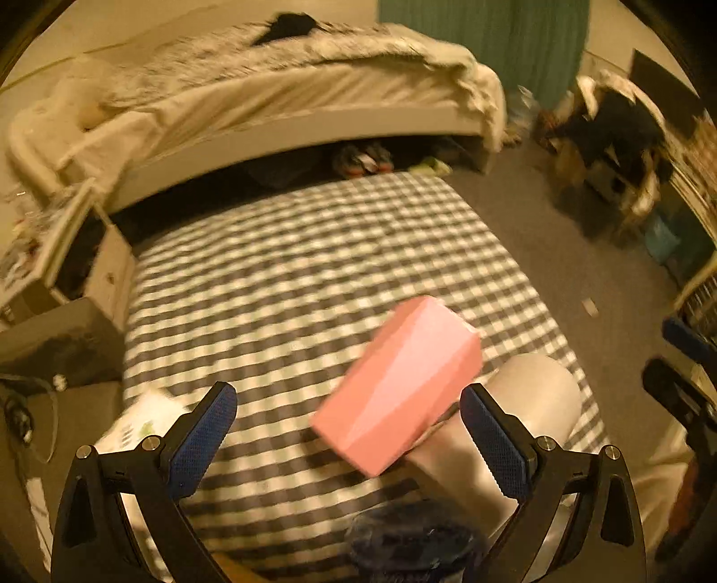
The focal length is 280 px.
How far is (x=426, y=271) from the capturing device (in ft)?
0.771

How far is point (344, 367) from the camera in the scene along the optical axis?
191mm

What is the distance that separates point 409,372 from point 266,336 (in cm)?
11.8

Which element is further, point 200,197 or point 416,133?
point 200,197

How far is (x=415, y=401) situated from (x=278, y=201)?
0.849 feet

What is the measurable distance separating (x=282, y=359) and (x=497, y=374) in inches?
5.66

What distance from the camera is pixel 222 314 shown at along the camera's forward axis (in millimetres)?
214

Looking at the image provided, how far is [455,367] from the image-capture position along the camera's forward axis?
0.432ft

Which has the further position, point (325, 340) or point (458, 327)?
point (325, 340)

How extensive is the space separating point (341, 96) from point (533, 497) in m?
1.095

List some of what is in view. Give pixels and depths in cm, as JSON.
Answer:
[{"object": "patterned cup", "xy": [135, 426], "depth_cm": 10.9}, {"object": "checked table", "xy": [314, 269], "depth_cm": 23.7}, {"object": "pink box", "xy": [397, 386], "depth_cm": 13.0}, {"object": "pale cup", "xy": [545, 398], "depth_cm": 11.0}]

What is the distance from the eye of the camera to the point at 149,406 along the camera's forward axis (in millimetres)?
119

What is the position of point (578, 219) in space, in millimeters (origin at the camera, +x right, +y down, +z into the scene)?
(1315, -495, 1104)

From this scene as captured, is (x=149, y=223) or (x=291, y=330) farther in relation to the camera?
(x=149, y=223)

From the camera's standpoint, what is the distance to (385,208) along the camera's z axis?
28.0 centimetres

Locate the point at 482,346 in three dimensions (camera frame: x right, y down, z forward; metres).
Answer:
(0.105, 0.031, 0.197)

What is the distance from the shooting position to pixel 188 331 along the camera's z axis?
20.5 cm

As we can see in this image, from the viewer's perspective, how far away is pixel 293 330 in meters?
0.206
